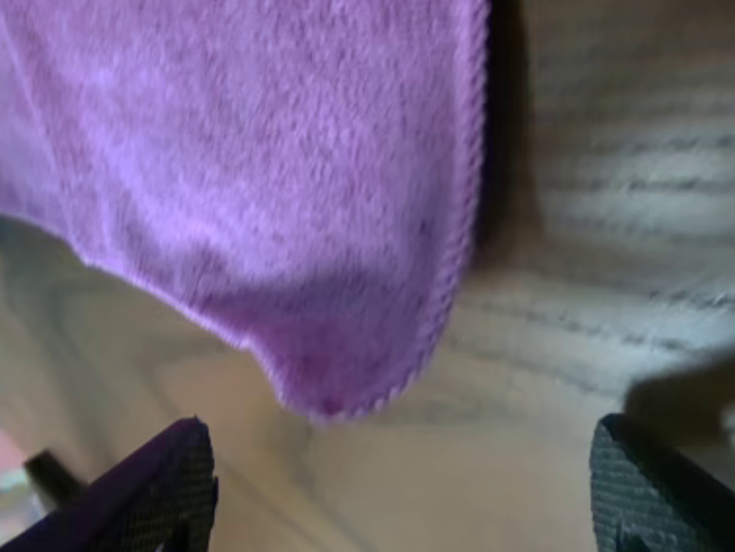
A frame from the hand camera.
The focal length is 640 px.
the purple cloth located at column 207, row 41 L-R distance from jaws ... 3.7 cm to the left
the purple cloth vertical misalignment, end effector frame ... 5.4 cm up
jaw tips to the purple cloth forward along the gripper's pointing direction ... 5.8 cm
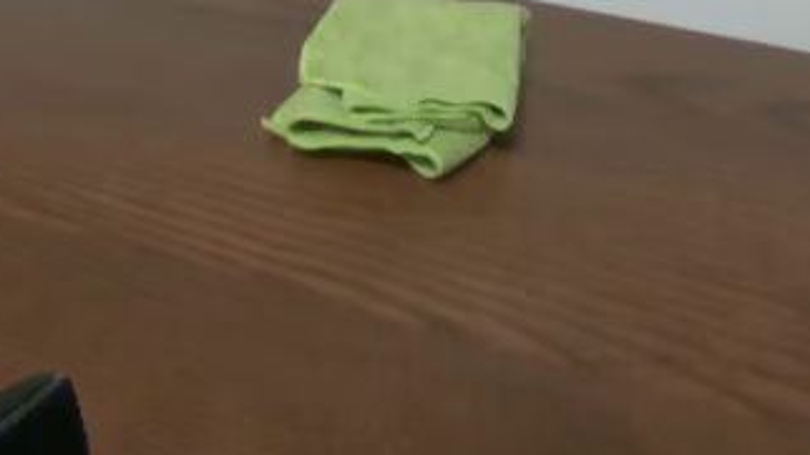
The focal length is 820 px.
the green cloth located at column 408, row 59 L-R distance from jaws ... 2.4 cm to the left
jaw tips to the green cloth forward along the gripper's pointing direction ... 35.1 cm
